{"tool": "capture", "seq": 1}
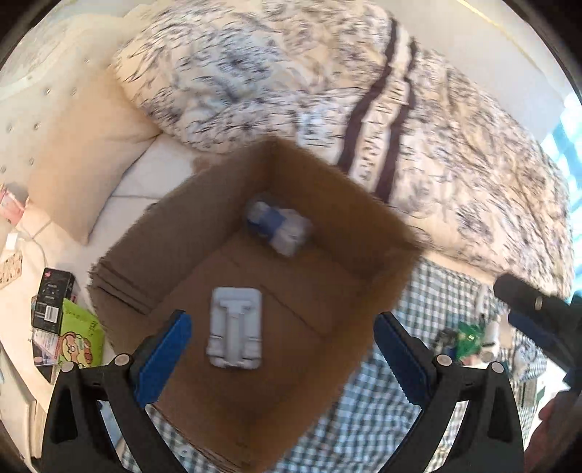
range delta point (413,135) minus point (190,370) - 90 mm.
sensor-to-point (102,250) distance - 306 mm.
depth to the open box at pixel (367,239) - 256 mm.
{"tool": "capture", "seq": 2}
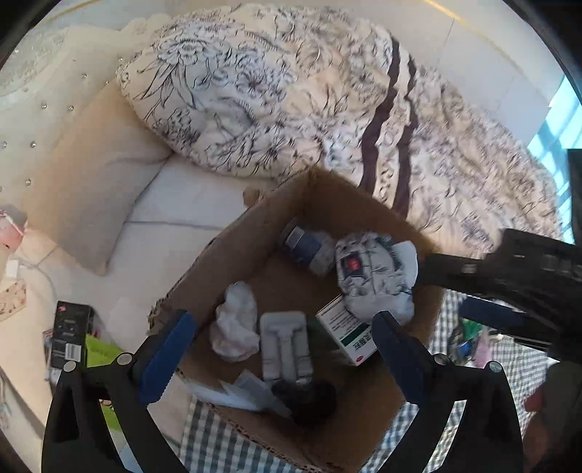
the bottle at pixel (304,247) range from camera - 320 mm.
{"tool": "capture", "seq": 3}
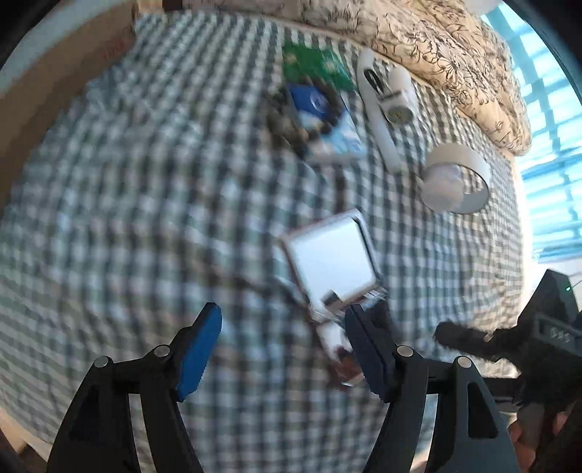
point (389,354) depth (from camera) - 68 mm.
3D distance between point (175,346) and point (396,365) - 82 mm.
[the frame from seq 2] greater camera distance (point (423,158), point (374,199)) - Point (423,158).
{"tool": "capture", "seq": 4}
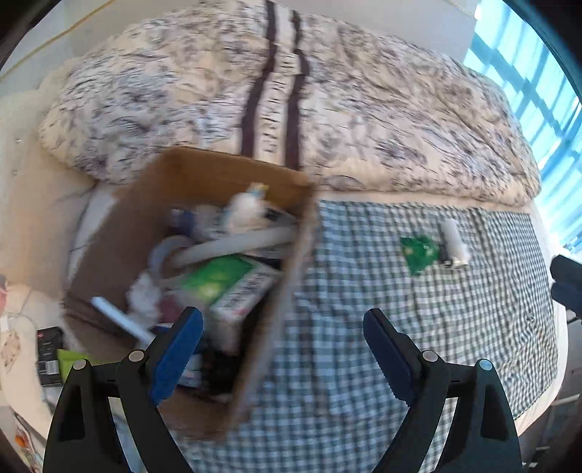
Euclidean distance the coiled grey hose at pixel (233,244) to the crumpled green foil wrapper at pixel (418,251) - 304 mm.
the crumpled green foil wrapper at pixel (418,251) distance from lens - 341 mm.
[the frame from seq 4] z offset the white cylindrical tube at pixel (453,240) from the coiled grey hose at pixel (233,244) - 115 mm.
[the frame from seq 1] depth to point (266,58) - 312 mm.
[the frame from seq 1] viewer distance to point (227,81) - 306 mm.
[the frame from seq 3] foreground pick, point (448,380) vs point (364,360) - Point (448,380).
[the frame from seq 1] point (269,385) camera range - 239 mm.
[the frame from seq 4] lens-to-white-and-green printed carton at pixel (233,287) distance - 218 mm.
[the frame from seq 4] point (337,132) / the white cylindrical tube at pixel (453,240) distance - 305 mm.
